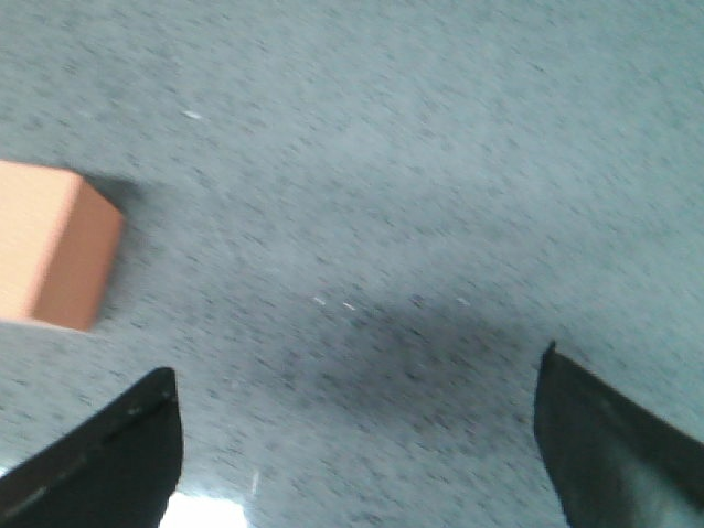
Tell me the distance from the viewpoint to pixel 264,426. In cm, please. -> It's about 25.9 cm away.
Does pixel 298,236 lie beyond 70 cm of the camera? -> no
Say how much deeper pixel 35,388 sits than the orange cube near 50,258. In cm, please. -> The gap is 4.4 cm.
